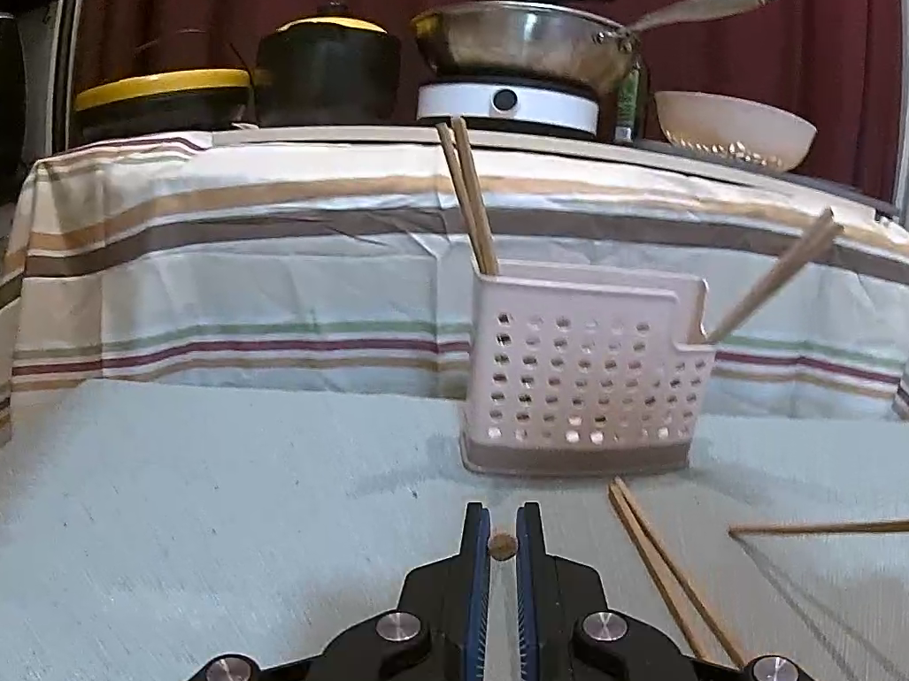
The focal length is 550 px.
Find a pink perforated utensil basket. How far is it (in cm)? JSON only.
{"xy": [589, 376], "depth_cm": 37.8}
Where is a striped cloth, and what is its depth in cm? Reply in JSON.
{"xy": [165, 256], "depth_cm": 52.4}
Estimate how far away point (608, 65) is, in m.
0.616
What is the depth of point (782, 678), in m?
0.061
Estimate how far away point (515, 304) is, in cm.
35.3
